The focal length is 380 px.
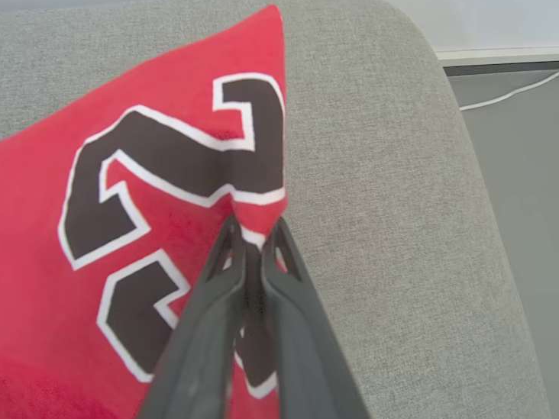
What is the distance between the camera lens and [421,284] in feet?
0.765

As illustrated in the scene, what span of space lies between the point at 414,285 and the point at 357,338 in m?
0.049

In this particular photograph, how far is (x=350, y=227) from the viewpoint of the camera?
232mm

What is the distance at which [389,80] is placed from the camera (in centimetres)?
27.4

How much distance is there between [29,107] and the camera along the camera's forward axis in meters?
0.213

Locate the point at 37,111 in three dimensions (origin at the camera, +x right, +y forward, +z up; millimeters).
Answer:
(-144, 212, 58)

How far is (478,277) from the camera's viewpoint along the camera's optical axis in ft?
0.806

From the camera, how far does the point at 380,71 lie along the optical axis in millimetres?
275

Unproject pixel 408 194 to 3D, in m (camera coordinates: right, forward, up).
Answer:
(0.084, 0.248, 0.010)

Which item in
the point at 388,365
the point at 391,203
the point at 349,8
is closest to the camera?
the point at 388,365

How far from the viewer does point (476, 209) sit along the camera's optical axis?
0.852ft

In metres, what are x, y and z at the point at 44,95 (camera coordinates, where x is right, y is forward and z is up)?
(-0.142, 0.216, 0.069)

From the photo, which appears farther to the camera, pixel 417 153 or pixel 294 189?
pixel 417 153

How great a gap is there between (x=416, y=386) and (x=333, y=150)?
0.476 feet

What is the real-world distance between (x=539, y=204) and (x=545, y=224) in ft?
0.104

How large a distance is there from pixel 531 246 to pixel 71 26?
65.4 cm

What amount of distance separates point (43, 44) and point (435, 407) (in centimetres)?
32.3

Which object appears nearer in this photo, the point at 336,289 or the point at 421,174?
the point at 336,289

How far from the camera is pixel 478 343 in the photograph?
0.764 ft

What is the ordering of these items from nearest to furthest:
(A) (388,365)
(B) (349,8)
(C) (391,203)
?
(A) (388,365) < (C) (391,203) < (B) (349,8)

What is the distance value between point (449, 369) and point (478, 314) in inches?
1.57

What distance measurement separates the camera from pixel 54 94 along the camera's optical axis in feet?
0.714
